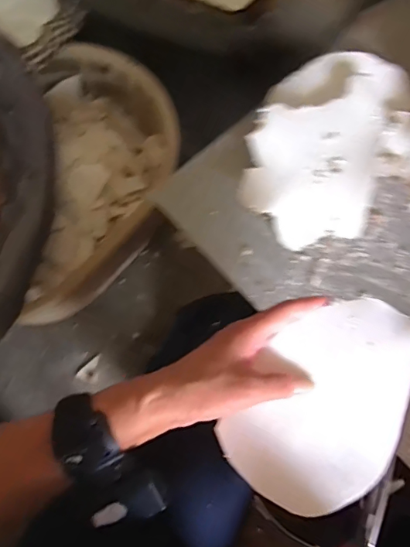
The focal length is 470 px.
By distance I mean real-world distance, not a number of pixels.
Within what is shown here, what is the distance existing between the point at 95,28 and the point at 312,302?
0.791m

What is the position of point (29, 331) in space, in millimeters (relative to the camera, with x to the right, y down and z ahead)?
(-378, 124, 1045)

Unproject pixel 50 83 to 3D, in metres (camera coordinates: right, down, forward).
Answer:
(-0.308, -0.382, 0.951)

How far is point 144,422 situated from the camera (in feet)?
1.077

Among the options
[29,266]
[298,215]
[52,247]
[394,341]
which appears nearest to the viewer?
[394,341]

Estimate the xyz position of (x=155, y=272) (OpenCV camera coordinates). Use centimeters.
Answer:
(-11.0, -0.2, 107.8)

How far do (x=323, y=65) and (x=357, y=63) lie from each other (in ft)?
0.123

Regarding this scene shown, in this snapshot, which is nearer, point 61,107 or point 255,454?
point 255,454

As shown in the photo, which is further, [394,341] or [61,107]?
[61,107]

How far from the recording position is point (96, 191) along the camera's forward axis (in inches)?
31.79

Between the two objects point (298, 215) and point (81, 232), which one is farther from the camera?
point (81, 232)

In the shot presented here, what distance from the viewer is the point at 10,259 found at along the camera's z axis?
72.1cm

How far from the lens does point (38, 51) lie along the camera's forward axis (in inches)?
35.14

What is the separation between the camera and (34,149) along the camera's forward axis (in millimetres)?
780

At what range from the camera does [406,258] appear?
1.603 ft

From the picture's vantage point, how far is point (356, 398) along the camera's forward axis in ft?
1.205

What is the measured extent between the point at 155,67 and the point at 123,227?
0.348 meters

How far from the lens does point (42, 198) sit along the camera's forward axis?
0.754 meters

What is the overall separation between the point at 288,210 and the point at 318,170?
0.177 feet

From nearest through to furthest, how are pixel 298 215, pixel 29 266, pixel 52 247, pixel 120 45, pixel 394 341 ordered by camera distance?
1. pixel 394 341
2. pixel 298 215
3. pixel 29 266
4. pixel 52 247
5. pixel 120 45

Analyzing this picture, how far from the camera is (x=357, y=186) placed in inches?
19.36

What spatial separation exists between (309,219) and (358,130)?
11.3 cm

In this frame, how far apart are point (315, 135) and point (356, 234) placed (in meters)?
0.116
